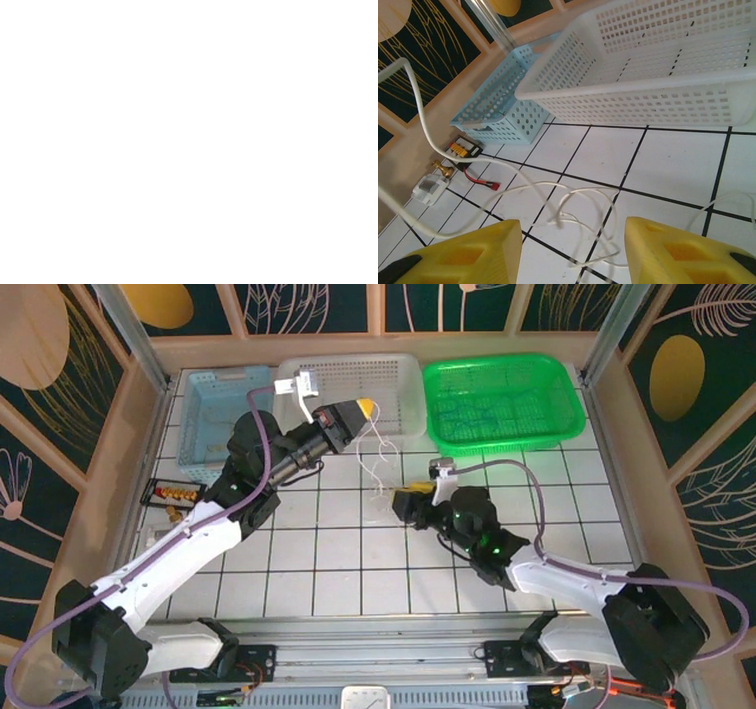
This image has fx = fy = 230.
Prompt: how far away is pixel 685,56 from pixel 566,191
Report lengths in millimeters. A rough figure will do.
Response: Around 296 millimetres, point to point.

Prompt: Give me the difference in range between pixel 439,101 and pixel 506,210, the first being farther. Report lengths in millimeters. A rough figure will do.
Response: By about 296 millimetres.

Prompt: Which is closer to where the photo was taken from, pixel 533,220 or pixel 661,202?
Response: Pretty sure it's pixel 661,202.

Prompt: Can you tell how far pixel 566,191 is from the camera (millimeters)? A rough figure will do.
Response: I'd estimate 333 millimetres.

